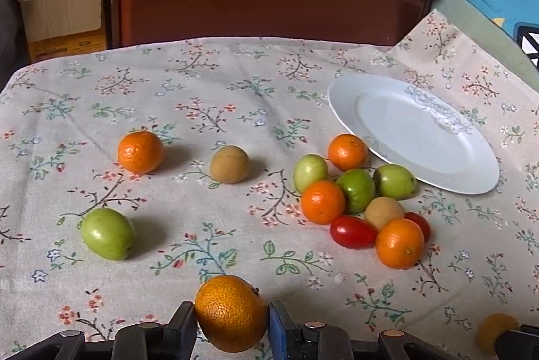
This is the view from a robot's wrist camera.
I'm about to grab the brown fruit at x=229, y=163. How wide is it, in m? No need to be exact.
Close to 0.03m.
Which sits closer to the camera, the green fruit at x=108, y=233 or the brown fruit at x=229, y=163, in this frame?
The green fruit.
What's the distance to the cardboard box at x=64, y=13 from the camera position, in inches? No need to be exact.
About 17in from the camera.
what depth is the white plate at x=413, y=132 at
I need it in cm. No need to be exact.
It's about 34cm away.
